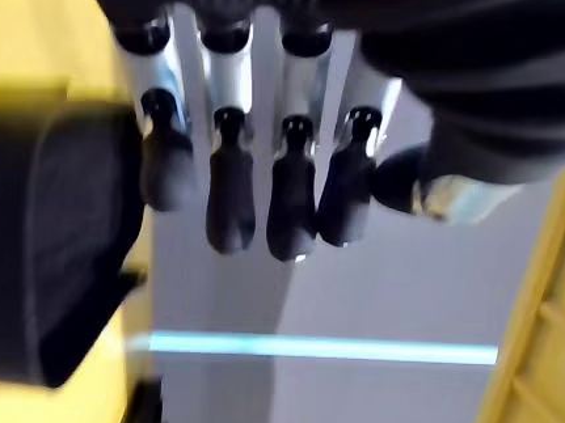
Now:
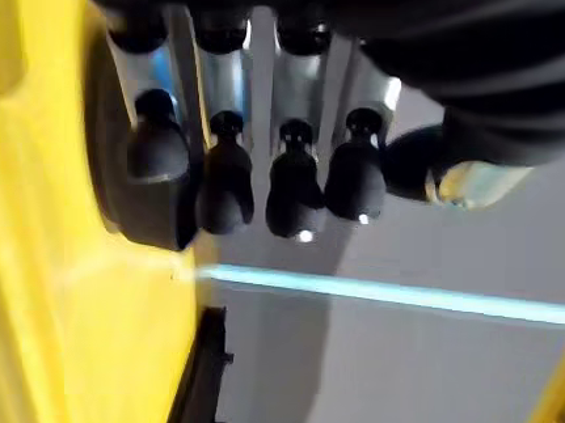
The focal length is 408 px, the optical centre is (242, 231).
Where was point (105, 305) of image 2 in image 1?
hidden
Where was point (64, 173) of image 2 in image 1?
out of view
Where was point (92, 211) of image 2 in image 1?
hidden
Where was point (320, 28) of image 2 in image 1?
on the gripper
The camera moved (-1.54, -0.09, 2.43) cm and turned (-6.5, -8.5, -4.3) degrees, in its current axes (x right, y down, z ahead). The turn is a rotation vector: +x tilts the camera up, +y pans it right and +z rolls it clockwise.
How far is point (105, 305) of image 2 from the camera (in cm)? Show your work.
Match in image 1: hidden, so can't triangulate
Estimated depth ≈ 21.5 cm
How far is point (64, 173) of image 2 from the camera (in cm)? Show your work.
Match in image 1: out of view, so can't triangulate
Estimated depth ≈ 15.9 cm
